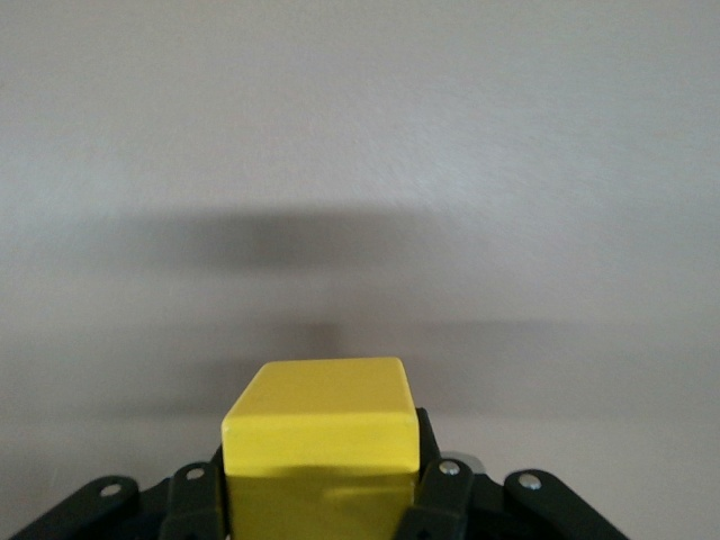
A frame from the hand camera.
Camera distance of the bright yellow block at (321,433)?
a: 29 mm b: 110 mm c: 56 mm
b: 110 mm
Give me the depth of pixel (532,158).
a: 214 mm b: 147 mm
a: 214 mm
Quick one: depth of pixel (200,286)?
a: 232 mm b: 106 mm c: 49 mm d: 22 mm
a: 232 mm
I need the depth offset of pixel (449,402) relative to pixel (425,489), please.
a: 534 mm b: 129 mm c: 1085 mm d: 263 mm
b: 129 mm
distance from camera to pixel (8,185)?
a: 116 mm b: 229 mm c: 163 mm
b: 229 mm
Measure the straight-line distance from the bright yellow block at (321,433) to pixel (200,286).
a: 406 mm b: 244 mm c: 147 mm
c: 147 mm
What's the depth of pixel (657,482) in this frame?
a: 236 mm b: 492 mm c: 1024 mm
a: 236 mm
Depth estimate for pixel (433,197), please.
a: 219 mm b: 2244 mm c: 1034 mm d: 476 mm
a: 219 mm
